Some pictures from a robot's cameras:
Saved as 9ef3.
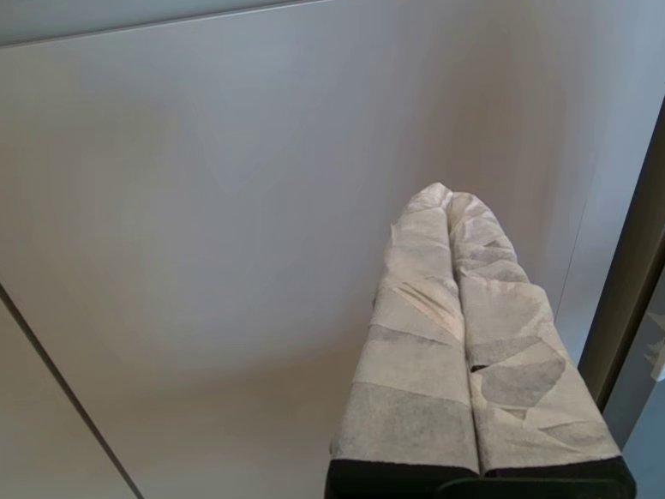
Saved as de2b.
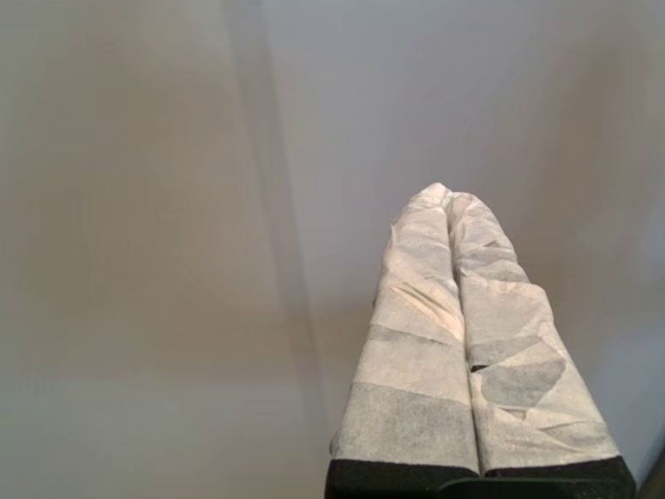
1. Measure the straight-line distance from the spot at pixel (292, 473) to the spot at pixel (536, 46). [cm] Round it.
45 centimetres
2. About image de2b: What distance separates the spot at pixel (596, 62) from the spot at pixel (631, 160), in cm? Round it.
8 centimetres
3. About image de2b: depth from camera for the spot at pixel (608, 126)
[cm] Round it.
34 centimetres
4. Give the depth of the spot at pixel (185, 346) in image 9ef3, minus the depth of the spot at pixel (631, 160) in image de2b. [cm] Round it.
8 centimetres
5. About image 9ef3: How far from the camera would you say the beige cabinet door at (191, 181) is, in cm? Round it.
35 centimetres
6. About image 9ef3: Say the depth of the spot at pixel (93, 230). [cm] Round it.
35 centimetres
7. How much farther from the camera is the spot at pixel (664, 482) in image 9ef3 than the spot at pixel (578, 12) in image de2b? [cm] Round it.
70 centimetres
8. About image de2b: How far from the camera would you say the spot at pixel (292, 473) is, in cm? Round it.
56 centimetres
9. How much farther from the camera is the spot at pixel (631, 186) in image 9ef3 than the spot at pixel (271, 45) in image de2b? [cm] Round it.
28 centimetres
